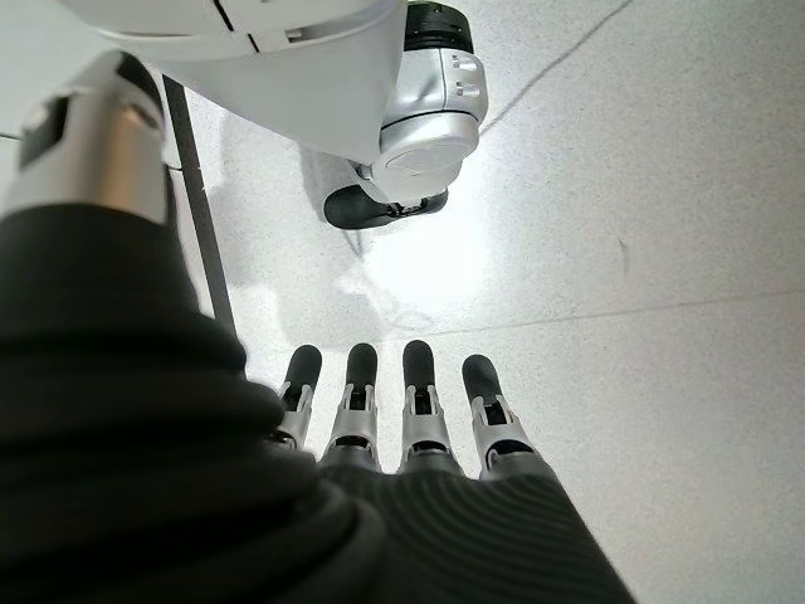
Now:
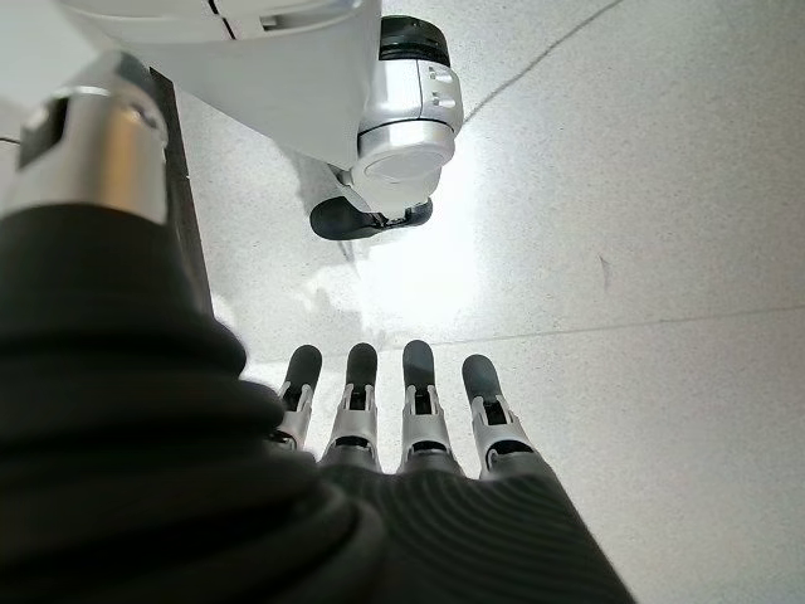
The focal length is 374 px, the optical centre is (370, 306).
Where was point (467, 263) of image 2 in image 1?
[483, 250]
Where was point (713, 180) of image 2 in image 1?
[737, 159]
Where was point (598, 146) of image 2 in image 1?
[618, 126]
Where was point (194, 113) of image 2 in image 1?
[204, 104]
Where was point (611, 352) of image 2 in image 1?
[630, 337]
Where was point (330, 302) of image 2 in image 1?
[345, 292]
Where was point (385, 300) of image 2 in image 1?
[401, 288]
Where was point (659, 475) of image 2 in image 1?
[676, 456]
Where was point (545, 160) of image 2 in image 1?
[563, 142]
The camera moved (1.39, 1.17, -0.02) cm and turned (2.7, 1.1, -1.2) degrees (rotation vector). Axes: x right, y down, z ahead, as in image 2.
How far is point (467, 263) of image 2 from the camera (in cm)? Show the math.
In image 1: (483, 250)
Lens distortion: small
With the camera's turn undone = (483, 250) rotated by (-2.7, -1.1, 1.2) degrees = (476, 270)
Shift in x = 476 - 467 = 9 px, too small to triangulate
Estimated depth ≈ 60.7 cm
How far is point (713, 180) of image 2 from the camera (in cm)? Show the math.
In image 1: (737, 159)
Lens distortion: small
With the camera's turn undone = (737, 159) rotated by (-2.7, -1.1, 1.2) degrees = (720, 189)
Shift in y = 189 - 180 = 9 px, too small to triangulate
Estimated depth ≈ 58.2 cm
